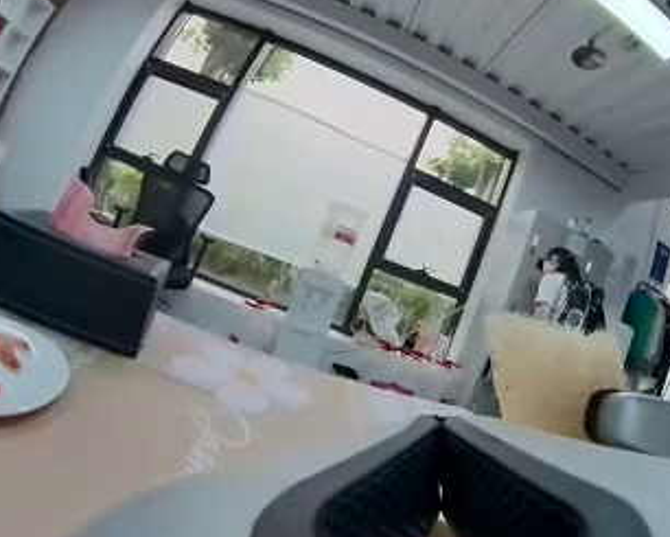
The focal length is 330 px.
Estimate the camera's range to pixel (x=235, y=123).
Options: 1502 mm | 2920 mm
2920 mm
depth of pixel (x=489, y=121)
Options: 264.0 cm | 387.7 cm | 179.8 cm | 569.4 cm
264.0 cm
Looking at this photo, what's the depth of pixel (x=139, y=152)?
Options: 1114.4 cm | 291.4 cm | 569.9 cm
291.4 cm
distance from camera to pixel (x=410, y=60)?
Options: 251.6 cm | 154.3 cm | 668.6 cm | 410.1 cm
251.6 cm
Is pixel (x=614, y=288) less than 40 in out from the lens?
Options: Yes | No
No
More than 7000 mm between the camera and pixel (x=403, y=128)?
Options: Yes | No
No
